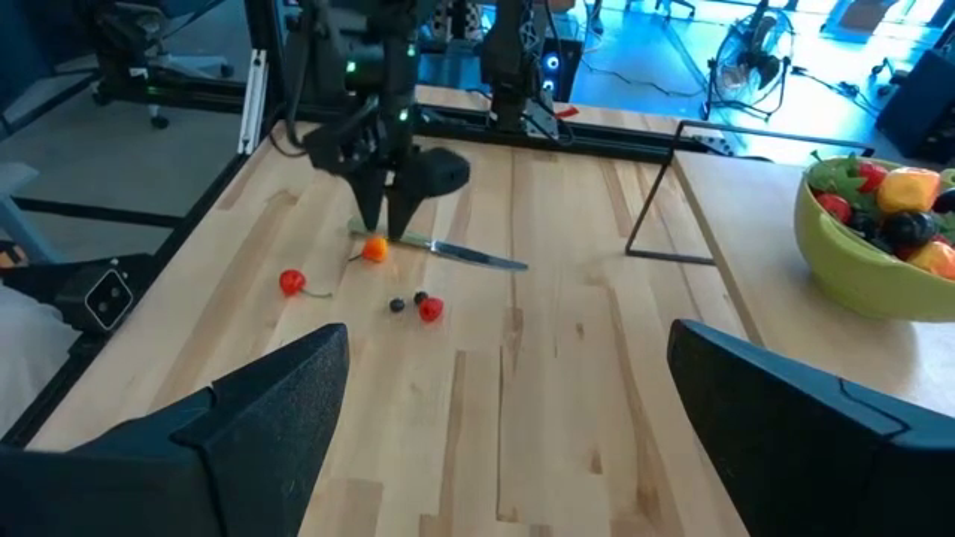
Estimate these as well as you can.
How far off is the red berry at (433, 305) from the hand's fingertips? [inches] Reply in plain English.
The red berry at (433, 305) is located 15.3 inches from the end effector's fingertips.
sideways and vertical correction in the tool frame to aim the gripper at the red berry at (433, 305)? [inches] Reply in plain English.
The sideways and vertical offset from the gripper's axis to the red berry at (433, 305) is 2.1 inches left and 6.0 inches down.
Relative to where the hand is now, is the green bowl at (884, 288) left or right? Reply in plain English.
In the photo, the green bowl is found to the right of the gripper.
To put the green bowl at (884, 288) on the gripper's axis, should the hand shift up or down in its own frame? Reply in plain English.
In the gripper's own frame, pointing straight at the green bowl at (884, 288) requires the gripper to move down.
